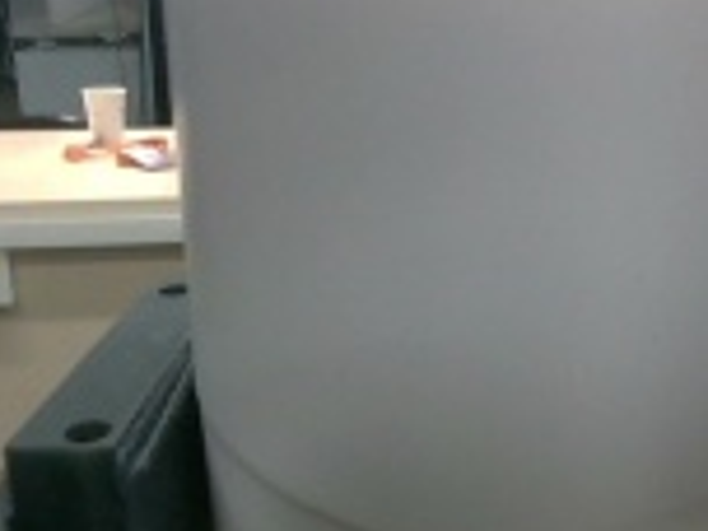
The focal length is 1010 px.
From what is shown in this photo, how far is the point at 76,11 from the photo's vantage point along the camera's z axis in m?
3.731

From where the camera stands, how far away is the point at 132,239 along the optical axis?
1.322 metres

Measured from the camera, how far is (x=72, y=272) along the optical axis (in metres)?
1.341

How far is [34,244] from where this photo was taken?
1.322 metres

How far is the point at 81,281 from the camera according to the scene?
4.413 feet

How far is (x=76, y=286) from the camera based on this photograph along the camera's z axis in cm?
134.8

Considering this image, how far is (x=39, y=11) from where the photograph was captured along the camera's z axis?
375.8 centimetres

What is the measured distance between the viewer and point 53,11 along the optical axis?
12.306 ft
